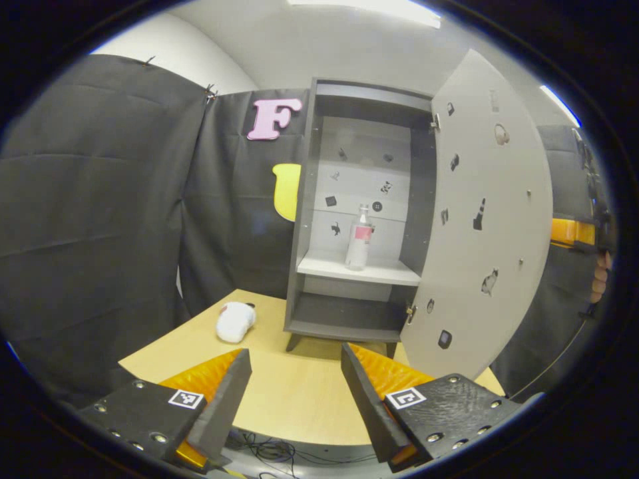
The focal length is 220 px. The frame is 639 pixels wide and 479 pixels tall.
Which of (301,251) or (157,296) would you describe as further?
(157,296)

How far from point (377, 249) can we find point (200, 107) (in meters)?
1.350

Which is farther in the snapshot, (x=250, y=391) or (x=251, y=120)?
(x=251, y=120)

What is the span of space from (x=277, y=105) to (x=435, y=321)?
1.256 metres

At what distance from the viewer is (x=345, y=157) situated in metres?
0.725

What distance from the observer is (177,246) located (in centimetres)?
95.1

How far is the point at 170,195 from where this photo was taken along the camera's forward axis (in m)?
0.872

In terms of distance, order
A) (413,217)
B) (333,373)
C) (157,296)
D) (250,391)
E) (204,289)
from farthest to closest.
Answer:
1. (204,289)
2. (157,296)
3. (413,217)
4. (333,373)
5. (250,391)

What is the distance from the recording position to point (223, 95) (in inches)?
36.18

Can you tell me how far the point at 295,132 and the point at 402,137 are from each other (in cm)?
53.5

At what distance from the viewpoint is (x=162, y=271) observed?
855 mm

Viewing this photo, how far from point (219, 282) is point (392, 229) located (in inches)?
34.70

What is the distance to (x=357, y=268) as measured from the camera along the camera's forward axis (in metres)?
0.557

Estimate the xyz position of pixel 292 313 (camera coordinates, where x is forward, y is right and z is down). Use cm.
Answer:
(54.8, -7.0, 23.1)

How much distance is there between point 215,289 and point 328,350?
700mm

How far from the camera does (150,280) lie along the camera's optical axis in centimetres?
78.4

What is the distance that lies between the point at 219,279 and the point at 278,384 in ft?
2.388

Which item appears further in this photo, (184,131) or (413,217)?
(184,131)

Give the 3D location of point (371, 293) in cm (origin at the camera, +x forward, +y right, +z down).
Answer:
(74.4, 19.5, 22.1)

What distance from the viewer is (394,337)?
1.753 ft

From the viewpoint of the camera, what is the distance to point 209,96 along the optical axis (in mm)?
922

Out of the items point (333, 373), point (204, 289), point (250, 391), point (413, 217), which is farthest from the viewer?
point (204, 289)

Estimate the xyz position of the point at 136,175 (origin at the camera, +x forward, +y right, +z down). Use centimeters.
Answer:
(66.6, -83.1, -34.4)
